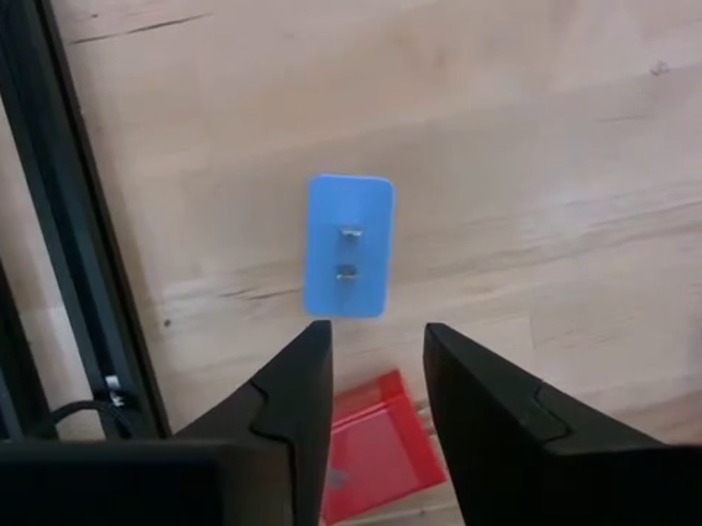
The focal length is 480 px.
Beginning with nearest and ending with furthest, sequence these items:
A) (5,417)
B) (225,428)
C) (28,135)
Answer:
1. (225,428)
2. (28,135)
3. (5,417)

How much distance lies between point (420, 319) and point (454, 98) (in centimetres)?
10.0

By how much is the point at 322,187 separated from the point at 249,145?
66mm

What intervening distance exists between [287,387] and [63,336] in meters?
0.193

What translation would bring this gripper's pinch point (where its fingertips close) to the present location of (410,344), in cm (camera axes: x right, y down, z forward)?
(2.1, 1.8, 11.2)

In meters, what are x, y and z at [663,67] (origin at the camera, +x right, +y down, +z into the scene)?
(0.141, -0.088, 0.218)

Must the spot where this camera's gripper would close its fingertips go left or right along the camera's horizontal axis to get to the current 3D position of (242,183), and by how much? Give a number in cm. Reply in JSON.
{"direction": "left", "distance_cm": 5.4}

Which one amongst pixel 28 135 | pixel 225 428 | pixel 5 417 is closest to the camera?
pixel 225 428

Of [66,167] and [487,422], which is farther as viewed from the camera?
[66,167]

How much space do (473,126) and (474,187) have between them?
27 mm

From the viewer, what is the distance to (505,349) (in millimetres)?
223

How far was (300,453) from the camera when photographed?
2.62 inches

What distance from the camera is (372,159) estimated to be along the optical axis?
0.211 metres

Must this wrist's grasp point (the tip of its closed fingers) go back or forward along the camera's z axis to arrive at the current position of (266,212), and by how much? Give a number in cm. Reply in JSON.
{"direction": "forward", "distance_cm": 10.1}

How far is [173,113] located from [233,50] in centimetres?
3.8

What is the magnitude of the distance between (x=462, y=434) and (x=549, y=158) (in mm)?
173

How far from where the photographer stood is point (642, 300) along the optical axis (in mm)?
230

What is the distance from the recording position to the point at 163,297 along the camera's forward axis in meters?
0.216

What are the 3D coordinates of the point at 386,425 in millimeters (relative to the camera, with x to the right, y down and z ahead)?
(15, 68, 198)

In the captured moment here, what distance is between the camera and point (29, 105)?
0.185 meters

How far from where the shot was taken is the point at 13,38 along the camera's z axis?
0.598 feet

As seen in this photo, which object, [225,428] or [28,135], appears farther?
[28,135]

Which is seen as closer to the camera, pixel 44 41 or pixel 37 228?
pixel 44 41

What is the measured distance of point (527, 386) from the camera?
73 mm

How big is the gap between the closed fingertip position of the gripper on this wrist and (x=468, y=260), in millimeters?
120

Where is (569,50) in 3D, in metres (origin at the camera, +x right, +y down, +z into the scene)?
(0.097, -0.094, 0.213)

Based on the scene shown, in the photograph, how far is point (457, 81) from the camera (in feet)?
0.691
